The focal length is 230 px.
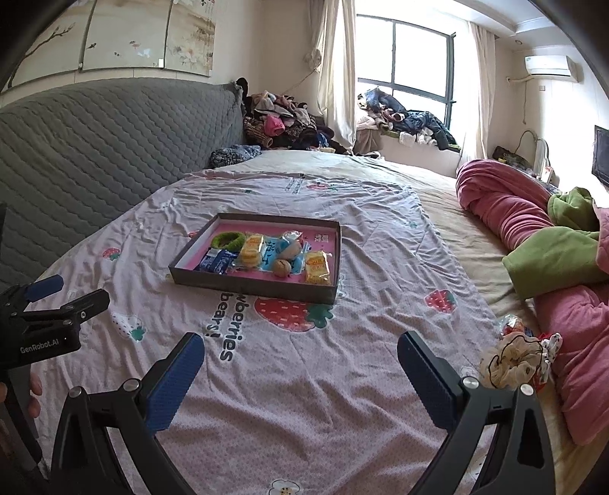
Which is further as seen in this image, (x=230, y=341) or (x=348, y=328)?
(x=348, y=328)

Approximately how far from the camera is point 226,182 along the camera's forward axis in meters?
0.832

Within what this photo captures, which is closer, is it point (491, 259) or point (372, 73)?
point (491, 259)

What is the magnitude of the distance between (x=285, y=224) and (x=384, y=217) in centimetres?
28.2

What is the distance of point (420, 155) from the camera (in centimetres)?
235.4

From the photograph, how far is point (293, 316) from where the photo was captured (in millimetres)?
339

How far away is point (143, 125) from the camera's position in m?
0.692

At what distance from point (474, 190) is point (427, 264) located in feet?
1.659

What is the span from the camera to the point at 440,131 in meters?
2.130

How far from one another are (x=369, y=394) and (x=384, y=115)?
2971 millimetres

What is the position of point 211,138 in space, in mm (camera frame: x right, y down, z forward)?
(-556, -778, 1191)

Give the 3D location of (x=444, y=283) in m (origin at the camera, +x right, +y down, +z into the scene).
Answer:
(0.281, 0.033, 0.400)

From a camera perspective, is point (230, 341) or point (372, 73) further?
point (372, 73)

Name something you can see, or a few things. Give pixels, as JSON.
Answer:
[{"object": "window", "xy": [420, 58]}]

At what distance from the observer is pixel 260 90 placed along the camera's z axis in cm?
212.4

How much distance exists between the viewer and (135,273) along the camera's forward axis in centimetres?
39.3

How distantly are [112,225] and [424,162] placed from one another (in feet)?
9.885

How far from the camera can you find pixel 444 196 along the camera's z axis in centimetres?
90.3
